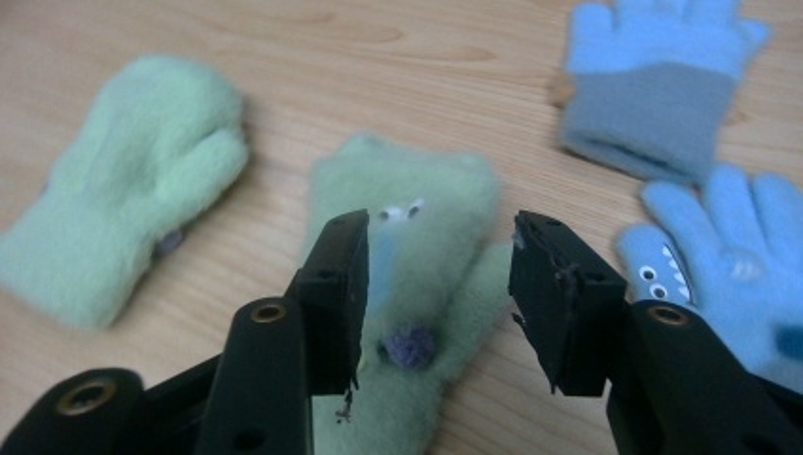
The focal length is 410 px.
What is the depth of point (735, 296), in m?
0.137
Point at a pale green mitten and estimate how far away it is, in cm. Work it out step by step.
Location: (148, 165)
Endpoints: (46, 312), (211, 69)
Apparent span = √((211 − 46)² + (312 − 69)²) = 294 px
Real span ≈ 10.8 cm
Depth = focal length × real span / apparent span = 410 × 10.8 / 294 = 15.1 cm
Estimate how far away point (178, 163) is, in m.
0.157
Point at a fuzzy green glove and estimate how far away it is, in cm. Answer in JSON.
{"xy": [427, 194], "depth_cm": 13.9}
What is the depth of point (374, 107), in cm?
19.6
